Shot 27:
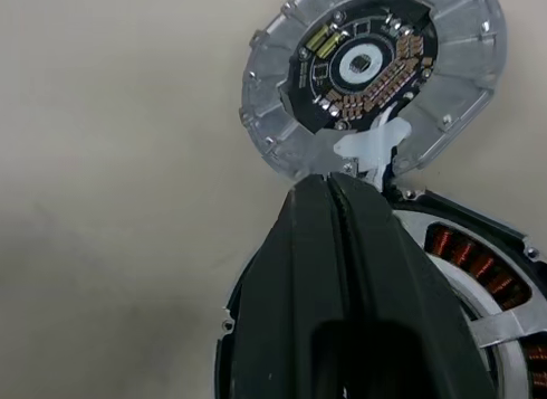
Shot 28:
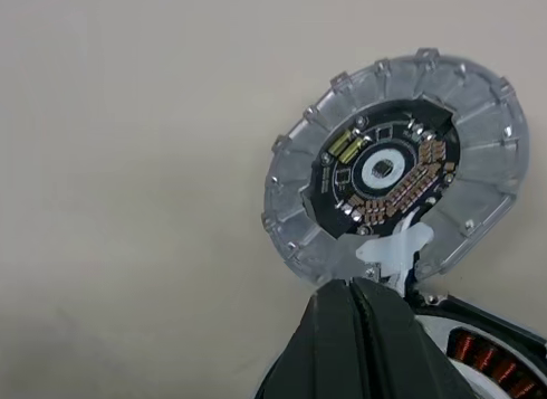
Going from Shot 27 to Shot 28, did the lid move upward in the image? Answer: No.
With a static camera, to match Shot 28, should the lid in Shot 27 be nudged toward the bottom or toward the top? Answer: Toward the bottom.
